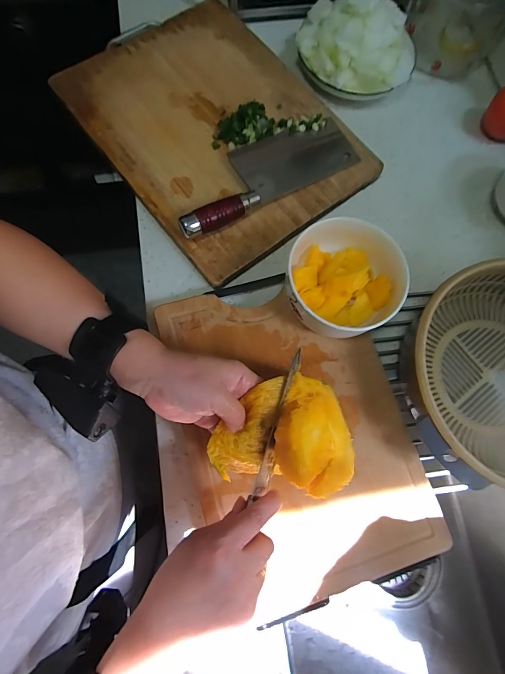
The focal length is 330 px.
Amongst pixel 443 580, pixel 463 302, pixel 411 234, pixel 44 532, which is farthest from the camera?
pixel 443 580

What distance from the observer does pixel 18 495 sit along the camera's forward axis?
205 millimetres

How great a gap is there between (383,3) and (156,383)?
1.898 ft

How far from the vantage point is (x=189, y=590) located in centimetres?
23.5

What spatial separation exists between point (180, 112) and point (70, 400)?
1.410ft

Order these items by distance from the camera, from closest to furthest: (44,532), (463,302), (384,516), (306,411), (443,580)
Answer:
(44,532) → (306,411) → (384,516) → (463,302) → (443,580)

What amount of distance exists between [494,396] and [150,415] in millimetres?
589

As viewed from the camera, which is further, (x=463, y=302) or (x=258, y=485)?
(x=463, y=302)

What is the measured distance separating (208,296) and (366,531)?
0.31 m

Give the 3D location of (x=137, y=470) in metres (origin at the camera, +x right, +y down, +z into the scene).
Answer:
(-0.224, 0.260, 0.648)

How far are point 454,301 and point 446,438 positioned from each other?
179 millimetres

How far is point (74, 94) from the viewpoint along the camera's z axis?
48.4 centimetres

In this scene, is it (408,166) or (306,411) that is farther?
(408,166)

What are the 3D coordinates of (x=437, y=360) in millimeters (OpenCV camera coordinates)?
(217, 27, 391)

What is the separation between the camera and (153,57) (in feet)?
1.65

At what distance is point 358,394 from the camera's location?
379mm

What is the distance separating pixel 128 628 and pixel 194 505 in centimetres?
13.1

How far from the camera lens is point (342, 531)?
348mm

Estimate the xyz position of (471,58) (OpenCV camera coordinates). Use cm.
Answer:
(33.7, -43.0, 51.4)

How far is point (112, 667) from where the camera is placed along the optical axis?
0.739 ft

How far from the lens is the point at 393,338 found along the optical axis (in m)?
0.42

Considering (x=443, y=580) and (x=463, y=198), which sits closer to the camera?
(x=463, y=198)

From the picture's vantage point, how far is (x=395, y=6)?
460 millimetres
